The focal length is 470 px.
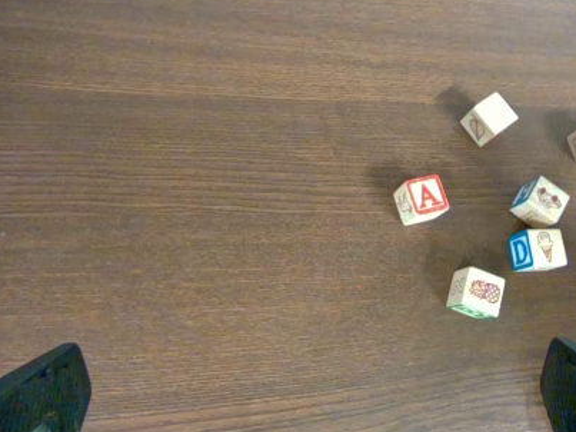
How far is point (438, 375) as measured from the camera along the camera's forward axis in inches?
13.96

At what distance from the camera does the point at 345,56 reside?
43.0 centimetres

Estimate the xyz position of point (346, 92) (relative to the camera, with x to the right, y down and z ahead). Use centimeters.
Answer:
(5.4, -11.3, 41.9)

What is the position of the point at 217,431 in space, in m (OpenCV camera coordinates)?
(-0.048, 0.149, 0.329)

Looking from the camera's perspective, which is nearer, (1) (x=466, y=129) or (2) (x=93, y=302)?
(2) (x=93, y=302)

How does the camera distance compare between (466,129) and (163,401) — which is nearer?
(163,401)

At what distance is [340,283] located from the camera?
0.37 meters

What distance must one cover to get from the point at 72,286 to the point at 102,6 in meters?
0.25

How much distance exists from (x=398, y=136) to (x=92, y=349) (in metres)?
0.30

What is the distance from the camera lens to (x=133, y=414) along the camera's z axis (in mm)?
327

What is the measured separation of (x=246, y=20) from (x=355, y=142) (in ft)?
0.51

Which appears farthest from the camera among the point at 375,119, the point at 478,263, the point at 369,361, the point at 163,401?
the point at 375,119

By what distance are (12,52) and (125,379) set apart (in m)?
0.28

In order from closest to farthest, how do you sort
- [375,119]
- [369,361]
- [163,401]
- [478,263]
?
[163,401]
[369,361]
[478,263]
[375,119]

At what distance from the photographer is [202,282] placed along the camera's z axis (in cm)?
35.8

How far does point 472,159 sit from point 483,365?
179mm

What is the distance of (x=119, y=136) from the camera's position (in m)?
0.38

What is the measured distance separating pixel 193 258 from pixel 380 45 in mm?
266

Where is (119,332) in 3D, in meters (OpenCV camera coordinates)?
(-0.120, 0.083, 0.341)

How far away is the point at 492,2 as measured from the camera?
18.52 inches

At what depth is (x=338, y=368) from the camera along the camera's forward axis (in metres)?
0.35

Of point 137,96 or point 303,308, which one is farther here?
point 137,96

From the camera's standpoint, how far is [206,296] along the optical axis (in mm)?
355
